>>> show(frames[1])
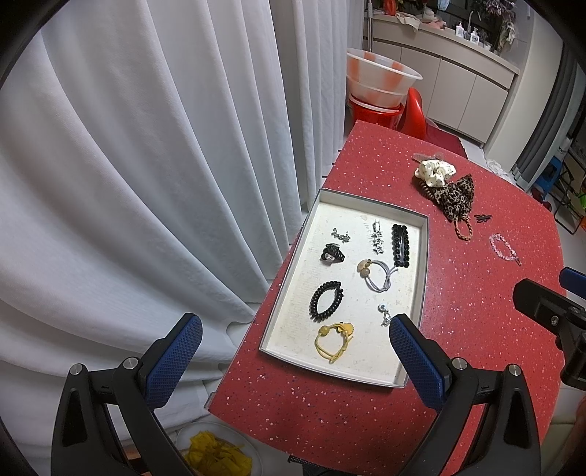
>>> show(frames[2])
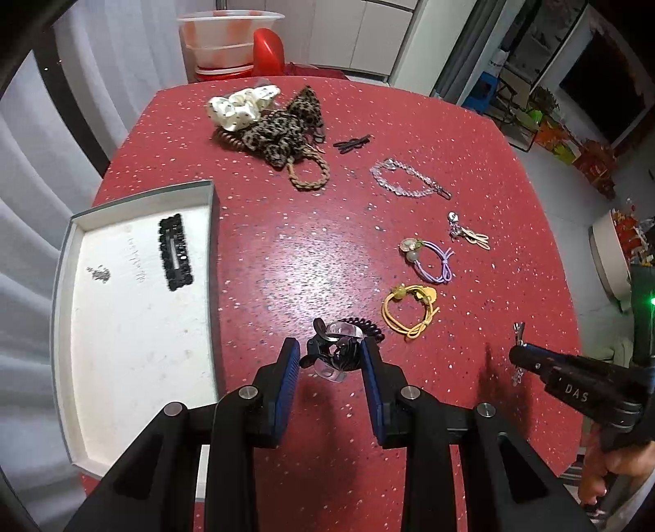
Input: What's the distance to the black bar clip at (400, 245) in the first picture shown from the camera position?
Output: Somewhere near 0.352 metres.
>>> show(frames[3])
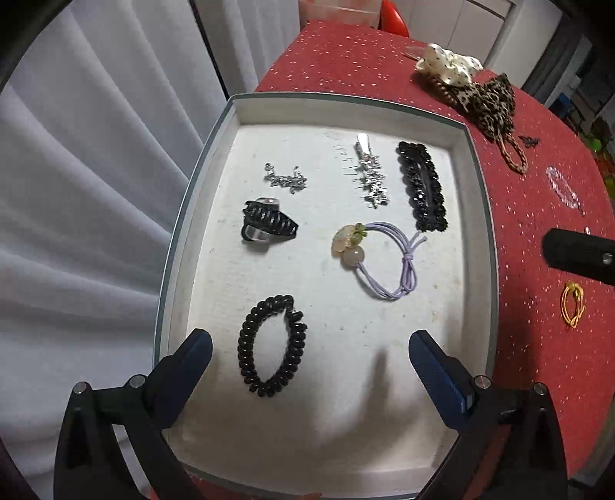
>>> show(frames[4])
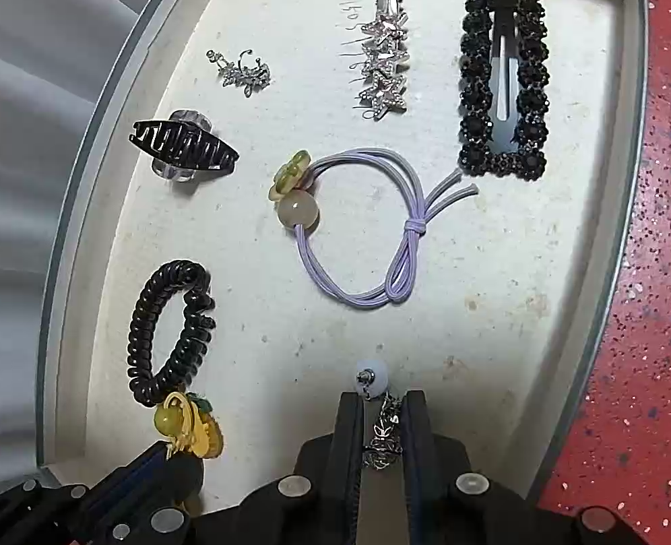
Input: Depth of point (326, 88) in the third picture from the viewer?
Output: Somewhere near 0.203 metres.
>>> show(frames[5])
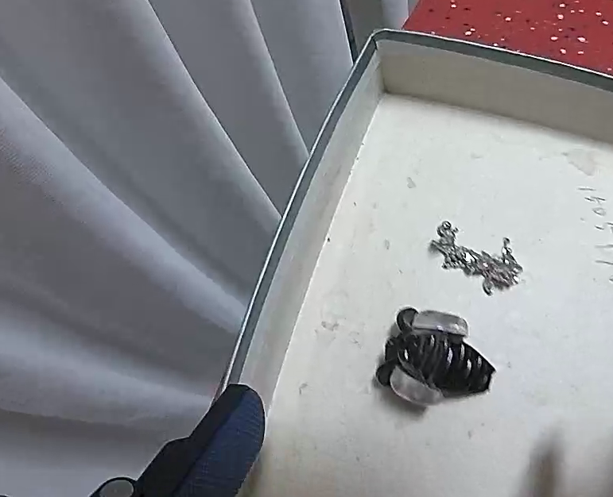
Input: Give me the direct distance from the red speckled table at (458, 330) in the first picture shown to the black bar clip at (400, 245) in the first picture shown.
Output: About 0.180 metres, straight-line.
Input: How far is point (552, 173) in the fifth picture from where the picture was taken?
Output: Close to 0.167 metres.
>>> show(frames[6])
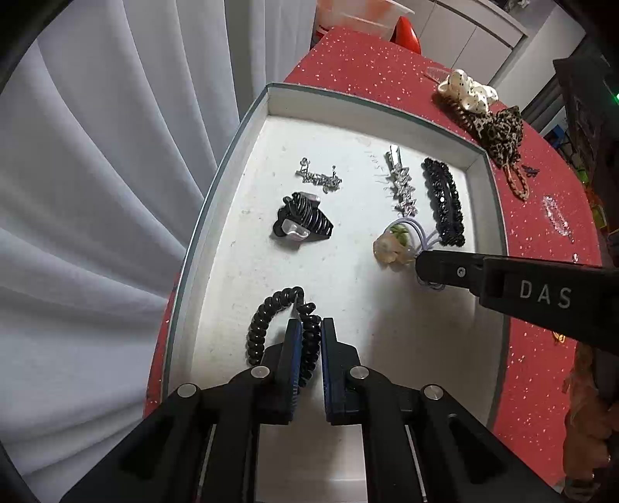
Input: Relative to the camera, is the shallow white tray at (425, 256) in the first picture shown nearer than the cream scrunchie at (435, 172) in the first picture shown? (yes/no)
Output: yes
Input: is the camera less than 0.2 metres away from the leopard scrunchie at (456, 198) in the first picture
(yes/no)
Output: no
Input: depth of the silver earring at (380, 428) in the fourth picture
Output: That's 0.124 metres.
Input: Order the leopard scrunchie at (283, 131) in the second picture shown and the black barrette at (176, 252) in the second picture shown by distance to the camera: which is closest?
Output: It's the black barrette.
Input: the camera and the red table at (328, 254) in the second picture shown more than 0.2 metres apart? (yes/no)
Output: yes
